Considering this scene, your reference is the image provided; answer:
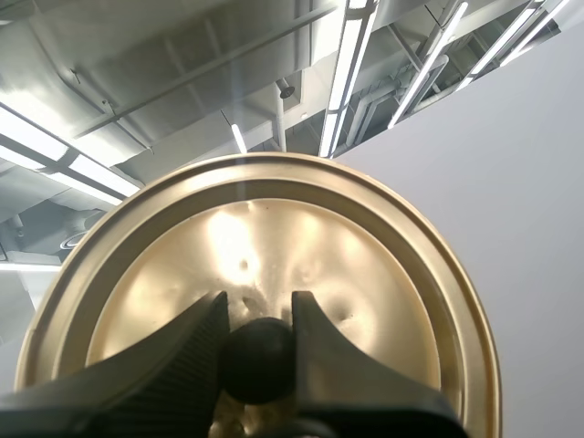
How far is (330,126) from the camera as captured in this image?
3.564 m

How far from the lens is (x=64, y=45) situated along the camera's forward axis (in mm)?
1546

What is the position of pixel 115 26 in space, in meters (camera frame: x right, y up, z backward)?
(-0.811, 0.839, -1.581)

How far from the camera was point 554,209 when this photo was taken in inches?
16.77

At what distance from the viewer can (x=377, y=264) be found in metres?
0.145

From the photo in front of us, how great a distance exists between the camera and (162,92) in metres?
2.098

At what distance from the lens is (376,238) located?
14.8 centimetres

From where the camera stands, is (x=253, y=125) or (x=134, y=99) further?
(x=253, y=125)

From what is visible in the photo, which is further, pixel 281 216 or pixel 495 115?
pixel 495 115

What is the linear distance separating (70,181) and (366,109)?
9.703 ft

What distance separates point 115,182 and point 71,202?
23.90 inches

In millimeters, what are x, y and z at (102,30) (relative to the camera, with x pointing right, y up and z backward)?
(-862, 817, -1570)

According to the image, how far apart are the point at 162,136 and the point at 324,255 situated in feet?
8.714

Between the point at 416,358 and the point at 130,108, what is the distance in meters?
2.299

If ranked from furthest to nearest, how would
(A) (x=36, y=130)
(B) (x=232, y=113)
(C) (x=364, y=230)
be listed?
1. (B) (x=232, y=113)
2. (A) (x=36, y=130)
3. (C) (x=364, y=230)

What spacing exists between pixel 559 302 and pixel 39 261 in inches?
123.79

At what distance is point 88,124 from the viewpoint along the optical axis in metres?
2.039

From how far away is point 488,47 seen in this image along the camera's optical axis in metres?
3.358

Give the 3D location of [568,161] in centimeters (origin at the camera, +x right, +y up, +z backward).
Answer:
(33.8, 6.4, -43.8)

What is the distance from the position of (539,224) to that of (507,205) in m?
0.043

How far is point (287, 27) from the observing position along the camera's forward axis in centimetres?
215.9

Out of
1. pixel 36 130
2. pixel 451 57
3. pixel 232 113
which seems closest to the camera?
pixel 36 130

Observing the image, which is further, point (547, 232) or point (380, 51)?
point (380, 51)
